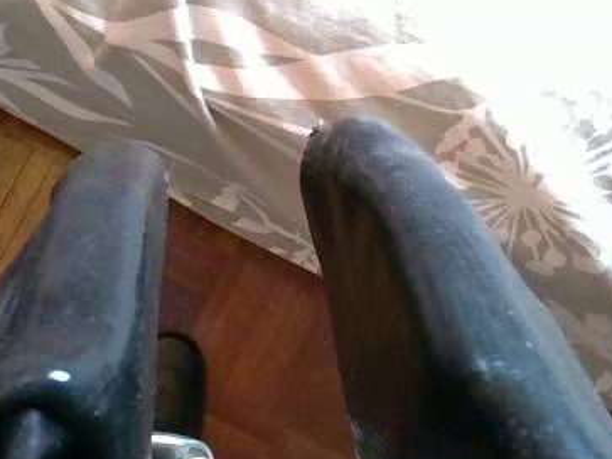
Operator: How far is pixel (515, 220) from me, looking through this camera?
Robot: I'd say 30.3 centimetres.
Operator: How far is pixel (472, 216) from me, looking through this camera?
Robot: I'd say 7.3 centimetres.
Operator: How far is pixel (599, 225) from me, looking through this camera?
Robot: I'd say 29.8 centimetres.
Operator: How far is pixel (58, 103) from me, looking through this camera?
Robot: I'd say 36.9 centimetres.
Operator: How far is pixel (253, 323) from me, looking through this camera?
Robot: I'd say 67.9 centimetres.
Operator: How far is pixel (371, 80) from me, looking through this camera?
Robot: I'd say 27.7 centimetres.
